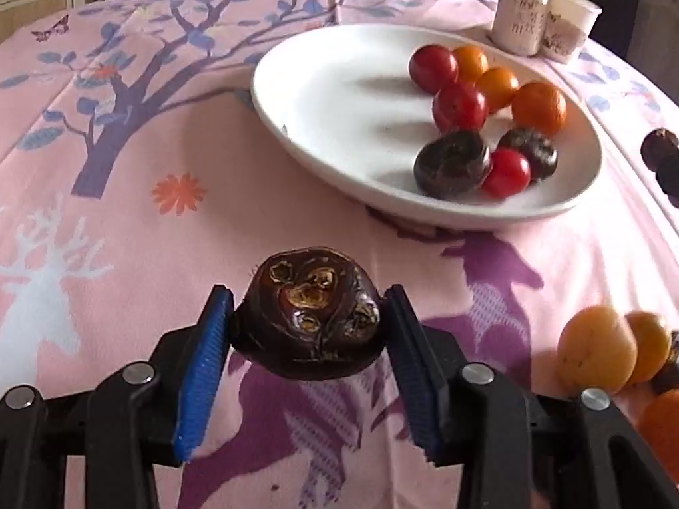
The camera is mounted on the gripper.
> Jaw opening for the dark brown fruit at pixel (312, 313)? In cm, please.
4.0 centimeters
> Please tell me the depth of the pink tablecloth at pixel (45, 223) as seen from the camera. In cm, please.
20.7 centimeters
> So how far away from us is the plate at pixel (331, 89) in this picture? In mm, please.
311 millimeters
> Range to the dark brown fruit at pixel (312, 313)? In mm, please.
105 millimeters
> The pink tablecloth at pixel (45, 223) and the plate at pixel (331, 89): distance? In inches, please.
8.9 inches
